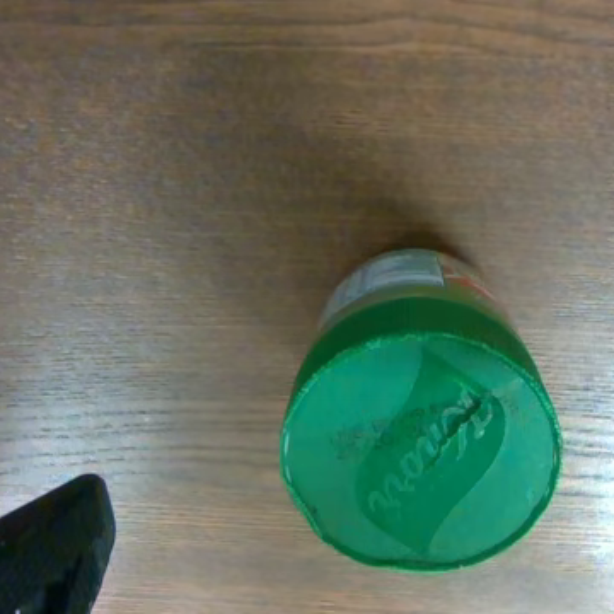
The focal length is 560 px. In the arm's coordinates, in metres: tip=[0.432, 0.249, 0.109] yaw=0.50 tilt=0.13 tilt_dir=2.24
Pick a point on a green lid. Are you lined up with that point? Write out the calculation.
Green lid: pixel (423, 434)
Spot straight below the gripper: (387, 423)
Gap right in the picture ≈ 0.008 m
Gap up in the picture ≈ -0.002 m
Picture right, in the arm's axes = (cos(yaw), sin(yaw)) = (cos(0.50), sin(0.50)) = (0.878, 0.479)
Picture up, in the arm's axes = (-sin(yaw), cos(yaw)) = (-0.479, 0.878)
Move = gap right × picture right + gap up × picture up = 0.008 × (0.878, 0.479) + (-0.002) × (-0.479, 0.878) = (0.008, 0.002) m
Goal = tip + move = (0.432, 0.249) + (0.008, 0.002) = (0.440, 0.251) m
Length of the move = √(0.008² + 0.002²) = 0.008 m
Lined up (within 0.02 m)? 0.008 < 0.02, so yes
